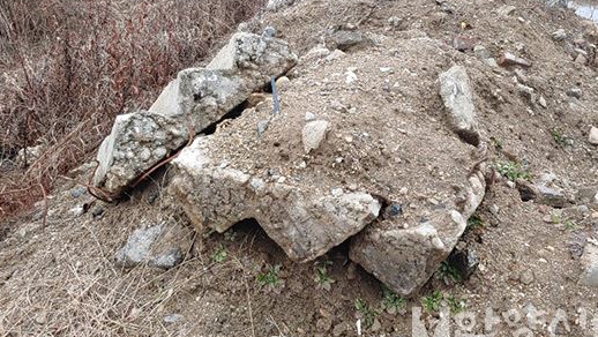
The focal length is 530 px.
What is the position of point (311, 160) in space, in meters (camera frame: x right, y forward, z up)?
(0.05, 2.04, 0.03)

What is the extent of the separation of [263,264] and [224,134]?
574 millimetres

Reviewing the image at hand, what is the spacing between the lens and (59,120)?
3.65 m

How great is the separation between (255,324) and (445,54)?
2026 millimetres

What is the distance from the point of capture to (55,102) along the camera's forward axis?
3.74 metres

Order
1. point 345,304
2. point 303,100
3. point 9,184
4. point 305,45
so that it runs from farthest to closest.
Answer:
1. point 305,45
2. point 9,184
3. point 303,100
4. point 345,304

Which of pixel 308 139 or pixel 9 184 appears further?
pixel 9 184

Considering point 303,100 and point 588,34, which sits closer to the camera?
point 303,100

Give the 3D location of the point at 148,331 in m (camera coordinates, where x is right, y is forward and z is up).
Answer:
(-0.58, 2.04, -0.63)

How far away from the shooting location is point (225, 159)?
209 centimetres

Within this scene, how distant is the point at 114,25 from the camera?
13.9ft

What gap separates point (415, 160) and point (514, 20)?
9.02 feet

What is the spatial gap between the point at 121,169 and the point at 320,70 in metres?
1.13

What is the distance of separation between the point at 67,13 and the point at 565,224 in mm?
4849

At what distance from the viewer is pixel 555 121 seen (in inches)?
135

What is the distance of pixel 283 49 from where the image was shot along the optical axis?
2829 mm

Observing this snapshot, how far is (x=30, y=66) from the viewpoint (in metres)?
4.11

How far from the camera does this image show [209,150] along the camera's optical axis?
2.14m

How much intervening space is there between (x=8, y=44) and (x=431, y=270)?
4.74m

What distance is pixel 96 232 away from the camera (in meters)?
2.47

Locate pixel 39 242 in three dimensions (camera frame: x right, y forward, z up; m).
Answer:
(-1.27, 2.57, -0.37)

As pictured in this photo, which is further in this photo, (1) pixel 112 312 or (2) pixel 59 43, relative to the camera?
(2) pixel 59 43

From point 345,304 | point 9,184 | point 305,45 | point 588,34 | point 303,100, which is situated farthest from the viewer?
point 588,34
